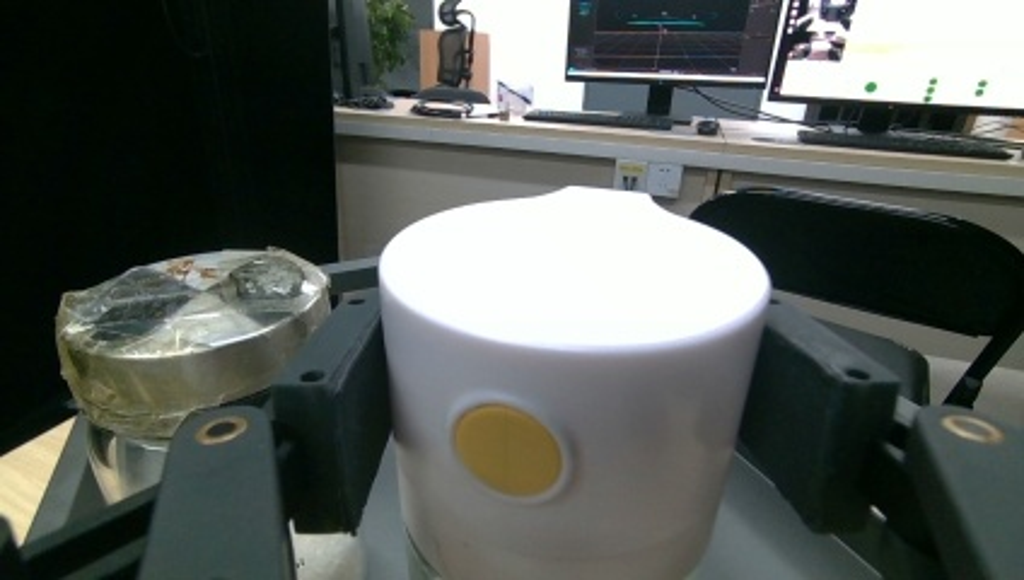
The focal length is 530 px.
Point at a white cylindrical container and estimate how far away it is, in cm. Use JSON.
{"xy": [573, 303], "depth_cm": 6.9}
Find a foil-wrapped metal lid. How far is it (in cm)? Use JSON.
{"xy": [179, 337], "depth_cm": 12.9}
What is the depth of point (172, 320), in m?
0.14
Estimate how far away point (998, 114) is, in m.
1.33
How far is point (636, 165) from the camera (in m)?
1.43
